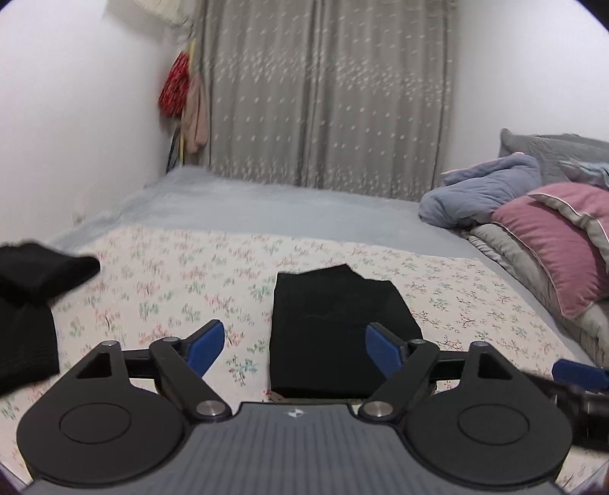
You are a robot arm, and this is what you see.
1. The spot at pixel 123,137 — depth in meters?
1.75 meters.
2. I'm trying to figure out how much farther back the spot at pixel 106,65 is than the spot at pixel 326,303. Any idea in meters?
0.78 meters.
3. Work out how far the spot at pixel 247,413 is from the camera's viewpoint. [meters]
0.06 meters.
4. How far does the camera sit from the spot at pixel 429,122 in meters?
2.25 meters.
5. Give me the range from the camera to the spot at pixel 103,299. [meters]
0.43 meters.
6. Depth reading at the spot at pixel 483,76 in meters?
1.64 meters.
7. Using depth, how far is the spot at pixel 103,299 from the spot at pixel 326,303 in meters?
0.41 meters.
